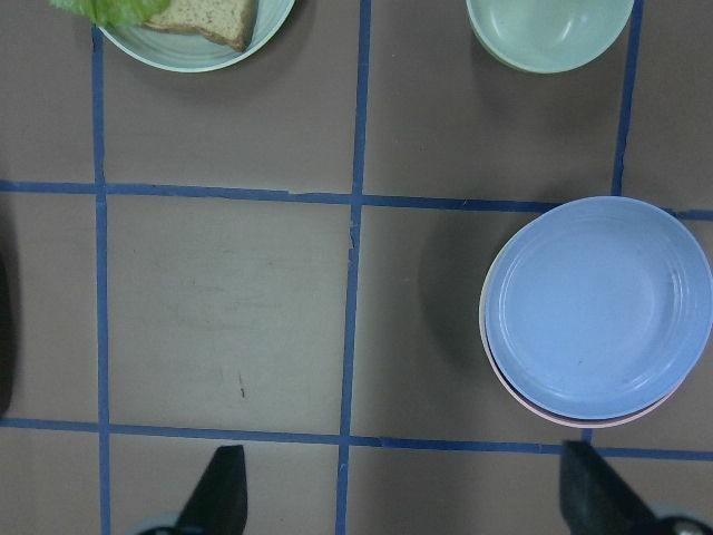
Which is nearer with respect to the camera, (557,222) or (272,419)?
(557,222)

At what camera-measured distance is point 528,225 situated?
455 millimetres

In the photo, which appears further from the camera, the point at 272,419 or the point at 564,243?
the point at 272,419

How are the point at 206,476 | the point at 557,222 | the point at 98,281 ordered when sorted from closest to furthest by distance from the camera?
the point at 206,476
the point at 557,222
the point at 98,281

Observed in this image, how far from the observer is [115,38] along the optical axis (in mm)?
448

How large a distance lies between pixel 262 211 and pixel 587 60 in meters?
0.309

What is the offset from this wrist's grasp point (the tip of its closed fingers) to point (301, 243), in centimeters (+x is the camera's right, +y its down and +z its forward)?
(-6.8, -8.2, 33.4)

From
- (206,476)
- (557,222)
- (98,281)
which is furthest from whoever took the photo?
(98,281)

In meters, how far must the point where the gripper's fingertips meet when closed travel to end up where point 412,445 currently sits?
0.383

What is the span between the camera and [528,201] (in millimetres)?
488

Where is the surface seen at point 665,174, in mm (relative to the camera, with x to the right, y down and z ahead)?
(287, -89, 484)

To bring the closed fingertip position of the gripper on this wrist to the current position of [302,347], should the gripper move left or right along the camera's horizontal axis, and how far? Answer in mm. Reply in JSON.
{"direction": "left", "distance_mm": 68}

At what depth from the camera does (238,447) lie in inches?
20.61

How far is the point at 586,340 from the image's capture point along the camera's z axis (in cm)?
49.7

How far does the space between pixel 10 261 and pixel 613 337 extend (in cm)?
58.6

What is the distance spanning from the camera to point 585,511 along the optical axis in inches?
5.09

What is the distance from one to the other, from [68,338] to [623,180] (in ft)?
1.826

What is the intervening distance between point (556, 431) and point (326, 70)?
417 mm

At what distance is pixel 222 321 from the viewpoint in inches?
19.88

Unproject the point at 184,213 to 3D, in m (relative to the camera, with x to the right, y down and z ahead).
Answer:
(-0.166, -0.053, 0.491)

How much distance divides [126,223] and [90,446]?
231mm

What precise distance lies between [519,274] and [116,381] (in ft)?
1.337

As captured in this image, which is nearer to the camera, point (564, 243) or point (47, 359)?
point (564, 243)

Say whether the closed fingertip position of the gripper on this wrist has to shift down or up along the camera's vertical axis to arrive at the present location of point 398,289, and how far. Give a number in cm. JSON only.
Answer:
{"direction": "up", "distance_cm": 3.8}

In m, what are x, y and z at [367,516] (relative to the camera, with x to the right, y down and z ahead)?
(0.008, 0.255, 0.532)

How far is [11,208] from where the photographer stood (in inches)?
19.38

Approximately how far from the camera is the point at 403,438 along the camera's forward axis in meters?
0.521
